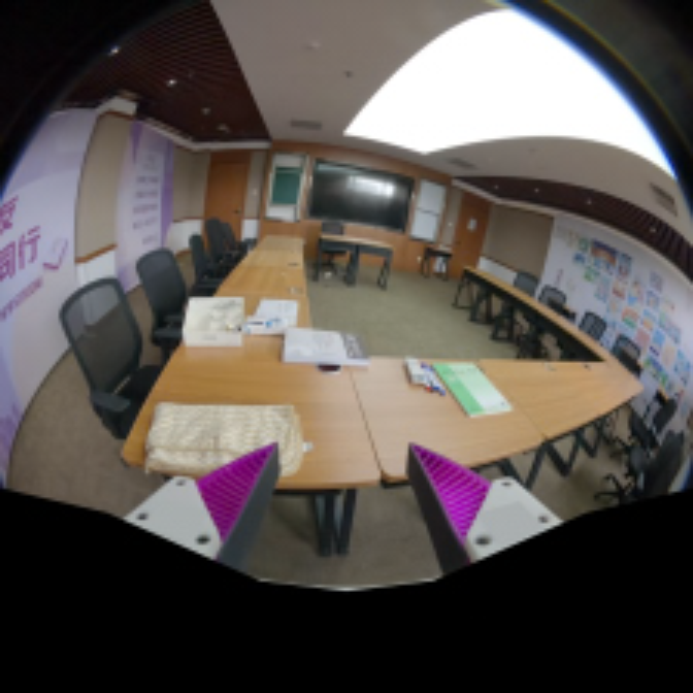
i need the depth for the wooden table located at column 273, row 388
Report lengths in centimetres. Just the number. 72
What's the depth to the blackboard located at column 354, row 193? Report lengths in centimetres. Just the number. 518
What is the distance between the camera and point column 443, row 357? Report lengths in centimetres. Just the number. 275
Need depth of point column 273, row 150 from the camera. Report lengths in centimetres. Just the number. 432
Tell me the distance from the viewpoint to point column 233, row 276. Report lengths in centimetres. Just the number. 152
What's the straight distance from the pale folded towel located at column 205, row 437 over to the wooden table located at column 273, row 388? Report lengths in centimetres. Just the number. 26
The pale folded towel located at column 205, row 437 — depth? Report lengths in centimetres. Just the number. 50
